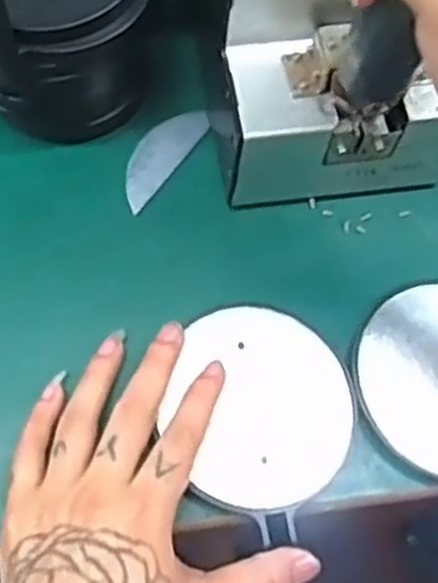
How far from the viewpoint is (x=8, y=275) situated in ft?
1.426

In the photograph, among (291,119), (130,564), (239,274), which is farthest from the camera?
(239,274)

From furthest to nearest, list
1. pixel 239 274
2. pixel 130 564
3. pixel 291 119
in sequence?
pixel 239 274
pixel 291 119
pixel 130 564

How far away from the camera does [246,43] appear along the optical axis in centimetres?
39.6

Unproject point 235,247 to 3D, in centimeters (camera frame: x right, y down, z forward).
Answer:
(0.9, -2.6, 45.7)

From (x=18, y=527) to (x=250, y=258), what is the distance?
0.601 ft

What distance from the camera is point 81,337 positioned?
43.1cm

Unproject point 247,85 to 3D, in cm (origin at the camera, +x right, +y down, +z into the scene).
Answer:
(1.5, -10.4, 39.2)

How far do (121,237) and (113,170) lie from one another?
4.5 centimetres

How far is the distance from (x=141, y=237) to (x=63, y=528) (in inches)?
6.33

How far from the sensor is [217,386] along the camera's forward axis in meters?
0.399

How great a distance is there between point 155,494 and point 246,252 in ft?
0.487

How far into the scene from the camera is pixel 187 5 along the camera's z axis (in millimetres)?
488

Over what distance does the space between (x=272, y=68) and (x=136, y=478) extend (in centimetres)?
20.6

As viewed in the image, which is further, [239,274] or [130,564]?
[239,274]

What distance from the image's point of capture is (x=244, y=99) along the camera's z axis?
392 millimetres

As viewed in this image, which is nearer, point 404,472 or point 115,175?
point 404,472

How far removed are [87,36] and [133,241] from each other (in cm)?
11.9

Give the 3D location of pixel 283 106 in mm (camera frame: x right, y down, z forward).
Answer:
(33, -93, 392)

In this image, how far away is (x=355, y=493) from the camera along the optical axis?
416 mm

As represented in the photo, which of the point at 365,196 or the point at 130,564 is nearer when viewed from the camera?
the point at 130,564

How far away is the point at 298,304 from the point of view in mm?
444

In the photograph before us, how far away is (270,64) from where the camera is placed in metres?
0.396
